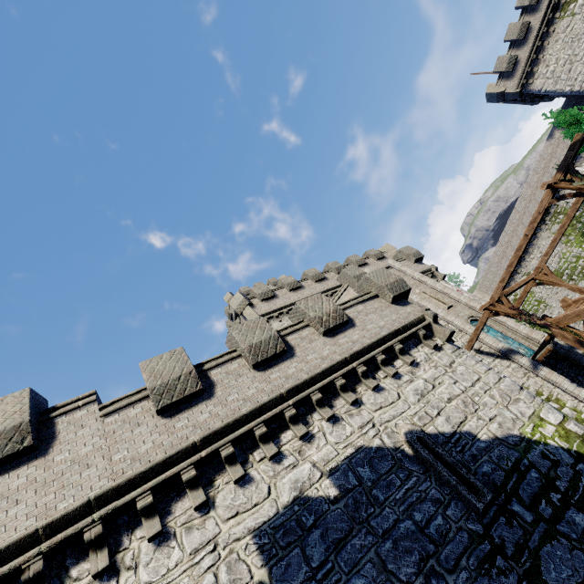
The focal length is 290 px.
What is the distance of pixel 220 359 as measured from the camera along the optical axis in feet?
32.4

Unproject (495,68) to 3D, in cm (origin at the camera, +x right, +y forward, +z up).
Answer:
(2169, 3119, 2383)

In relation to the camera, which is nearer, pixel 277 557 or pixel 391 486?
pixel 277 557

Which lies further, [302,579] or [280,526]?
[280,526]

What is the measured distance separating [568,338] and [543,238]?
29594 mm

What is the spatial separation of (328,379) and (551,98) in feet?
154

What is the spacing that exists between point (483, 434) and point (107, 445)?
10.4 meters

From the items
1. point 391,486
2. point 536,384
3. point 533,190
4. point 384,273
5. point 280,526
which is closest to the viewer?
point 280,526

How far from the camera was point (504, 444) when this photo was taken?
8391 millimetres

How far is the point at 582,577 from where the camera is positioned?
6090mm

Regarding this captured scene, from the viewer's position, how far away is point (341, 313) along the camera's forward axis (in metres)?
11.7

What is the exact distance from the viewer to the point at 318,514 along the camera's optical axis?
6805 millimetres

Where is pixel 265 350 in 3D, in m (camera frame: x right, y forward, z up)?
(-0.91, 9.87, -1.99)

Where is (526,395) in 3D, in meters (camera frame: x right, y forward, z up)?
(7.93, 9.86, -3.50)

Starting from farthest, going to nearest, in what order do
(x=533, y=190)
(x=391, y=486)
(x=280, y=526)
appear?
(x=533, y=190) → (x=391, y=486) → (x=280, y=526)

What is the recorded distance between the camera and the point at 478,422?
8930 millimetres

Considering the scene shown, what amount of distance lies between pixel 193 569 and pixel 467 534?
19.7 ft

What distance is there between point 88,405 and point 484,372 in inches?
510

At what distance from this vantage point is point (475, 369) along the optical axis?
35.3 feet

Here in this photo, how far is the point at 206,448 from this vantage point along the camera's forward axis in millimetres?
7590

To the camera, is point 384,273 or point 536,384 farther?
point 536,384

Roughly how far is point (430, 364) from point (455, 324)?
379 inches

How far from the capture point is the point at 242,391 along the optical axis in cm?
893
